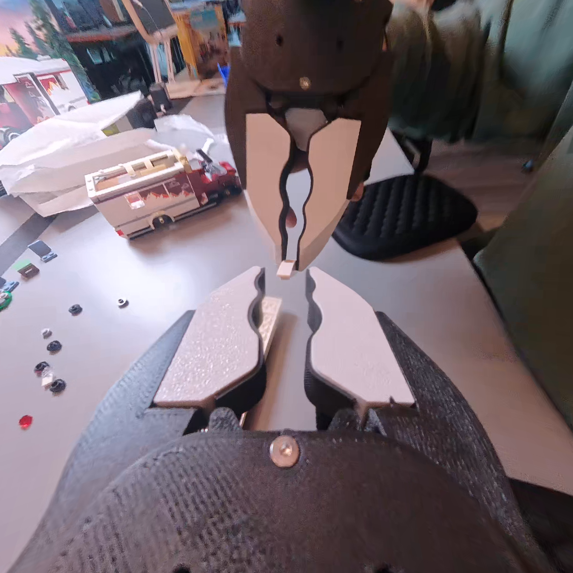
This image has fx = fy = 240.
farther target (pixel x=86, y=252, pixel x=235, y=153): pixel x=86, y=252
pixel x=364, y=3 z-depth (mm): 114
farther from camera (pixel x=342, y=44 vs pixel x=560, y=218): pixel x=560, y=218
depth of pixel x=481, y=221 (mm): 1334
